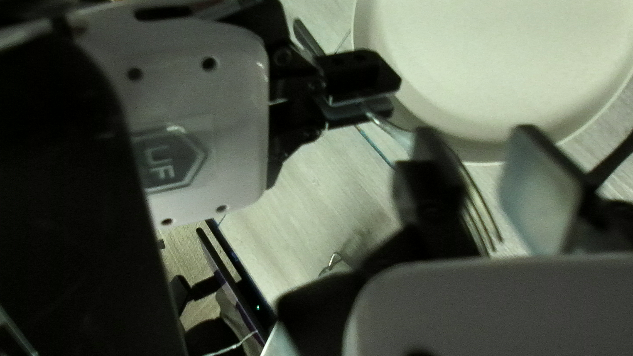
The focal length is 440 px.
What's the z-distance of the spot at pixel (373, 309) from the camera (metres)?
0.080 m
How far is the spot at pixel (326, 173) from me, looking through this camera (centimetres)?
55.7 cm
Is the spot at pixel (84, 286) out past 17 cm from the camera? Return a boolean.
false
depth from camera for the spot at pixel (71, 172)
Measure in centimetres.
8.9 cm
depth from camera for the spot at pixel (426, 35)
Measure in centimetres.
44.3 cm
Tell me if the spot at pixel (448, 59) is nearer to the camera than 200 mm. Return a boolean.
false
